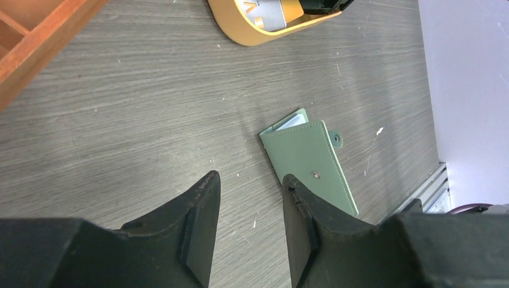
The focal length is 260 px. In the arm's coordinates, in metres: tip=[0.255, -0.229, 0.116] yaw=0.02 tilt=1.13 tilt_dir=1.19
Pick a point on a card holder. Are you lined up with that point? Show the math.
Card holder: at (308, 158)
Going straight down, the gripper lands at: (178, 176)
Gap right in the picture ≈ 0.099 m
Gap up in the picture ≈ 0.017 m
Picture right, in the arm's axes = (cos(yaw), sin(yaw)) = (cos(0.02), sin(0.02)) = (1.000, 0.020)
Picture up, in the arm's axes = (-sin(yaw), cos(yaw)) = (-0.020, 1.000)
Move = gap right × picture right + gap up × picture up = 0.099 × (1.000, 0.020) + 0.017 × (-0.020, 1.000) = (0.099, 0.019) m
Target = tip + move = (0.255, -0.229) + (0.099, 0.019) = (0.354, -0.210) m
Distance to move = √(0.099² + 0.019²) = 0.101 m
Lined up (within 0.02 m)? 0.101 ≥ 0.02, so no
